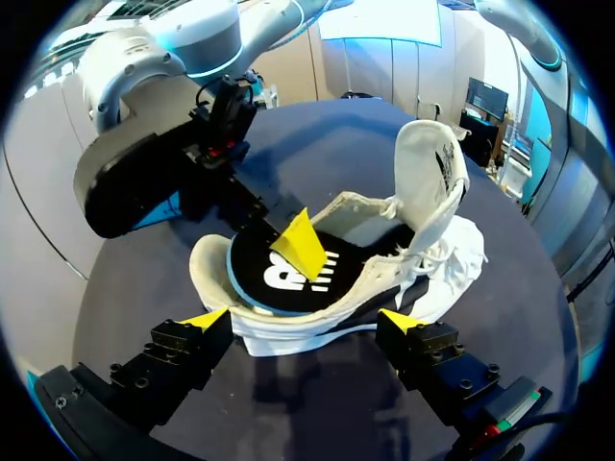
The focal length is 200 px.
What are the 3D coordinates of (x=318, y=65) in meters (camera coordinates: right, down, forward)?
(0.129, -1.739, 1.543)

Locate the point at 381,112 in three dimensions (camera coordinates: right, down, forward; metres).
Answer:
(0.271, -0.436, 0.592)

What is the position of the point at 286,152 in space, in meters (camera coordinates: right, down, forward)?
(-0.043, -0.189, 0.434)

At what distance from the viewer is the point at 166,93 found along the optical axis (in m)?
1.446

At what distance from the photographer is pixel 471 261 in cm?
15.1

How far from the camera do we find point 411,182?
0.344 ft

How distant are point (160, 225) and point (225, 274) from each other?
0.310 metres

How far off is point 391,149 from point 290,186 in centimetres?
25.2

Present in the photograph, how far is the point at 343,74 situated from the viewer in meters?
1.578

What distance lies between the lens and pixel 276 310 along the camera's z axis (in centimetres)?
11.0

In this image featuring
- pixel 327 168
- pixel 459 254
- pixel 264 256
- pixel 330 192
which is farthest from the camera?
pixel 327 168

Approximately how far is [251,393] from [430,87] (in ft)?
8.421

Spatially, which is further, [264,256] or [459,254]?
[459,254]

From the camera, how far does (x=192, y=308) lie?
0.212m

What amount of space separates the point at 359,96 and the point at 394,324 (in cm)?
171.2

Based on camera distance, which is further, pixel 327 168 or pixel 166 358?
pixel 327 168

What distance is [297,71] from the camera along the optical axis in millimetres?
1607

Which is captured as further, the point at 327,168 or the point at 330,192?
the point at 327,168

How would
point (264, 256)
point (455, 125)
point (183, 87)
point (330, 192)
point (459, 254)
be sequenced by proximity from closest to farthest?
1. point (264, 256)
2. point (459, 254)
3. point (330, 192)
4. point (455, 125)
5. point (183, 87)

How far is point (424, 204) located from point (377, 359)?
14.6 centimetres

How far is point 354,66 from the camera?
4.708ft

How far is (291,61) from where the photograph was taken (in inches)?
59.96

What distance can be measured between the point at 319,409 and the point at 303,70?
7.787 ft
